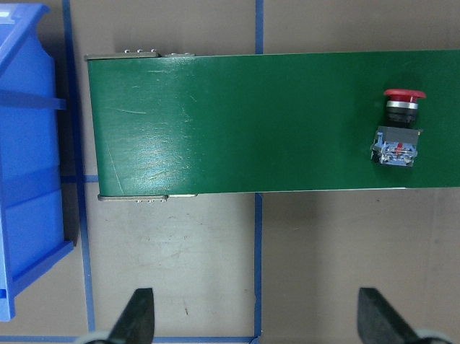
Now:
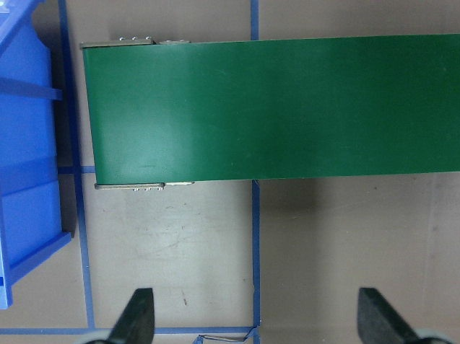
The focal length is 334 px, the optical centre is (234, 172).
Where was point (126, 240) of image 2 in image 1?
[128, 249]
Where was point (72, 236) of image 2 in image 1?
[74, 244]
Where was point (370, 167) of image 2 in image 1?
[374, 182]
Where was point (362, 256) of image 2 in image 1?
[364, 268]
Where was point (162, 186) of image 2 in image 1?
[165, 198]
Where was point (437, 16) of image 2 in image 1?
[442, 30]
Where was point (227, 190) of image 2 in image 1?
[229, 201]
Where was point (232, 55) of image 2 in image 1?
[237, 69]
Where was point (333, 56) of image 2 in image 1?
[337, 71]
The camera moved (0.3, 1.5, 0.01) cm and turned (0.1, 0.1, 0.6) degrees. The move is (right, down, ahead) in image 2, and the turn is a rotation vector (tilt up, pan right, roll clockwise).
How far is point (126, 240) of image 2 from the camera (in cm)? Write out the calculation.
Same point in image 1: (128, 249)
Lens distortion: small
Corrected for the turn = (128, 249) rotated by (-0.1, -0.1, -0.6) degrees = (128, 251)
Disparity in y = 251 - 240 = 11 px
Pixels from centre = 251 - 172 = 79 px
Depth = (focal length × move down - pixels from centre × move ahead) / disparity = (334 × 1.5 - 79 × 0.01) / 11 = (501 - 0.79) / 11 = 500.21 / 11 = 45.5 cm
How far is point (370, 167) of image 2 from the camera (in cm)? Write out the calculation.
Same point in image 1: (374, 182)
Lens distortion: small
Corrected for the turn = (374, 182) rotated by (-0.1, -0.1, -0.6) degrees = (373, 181)
Disparity in y = 181 - 167 = 14 px
Pixels from centre = 181 - 172 = 9 px
Depth = (focal length × move down - pixels from centre × move ahead) / disparity = (334 × 1.5 - 9 × 0.01) / 14 = (501 - 0.09) / 14 = 500.91 / 14 = 35.8 cm
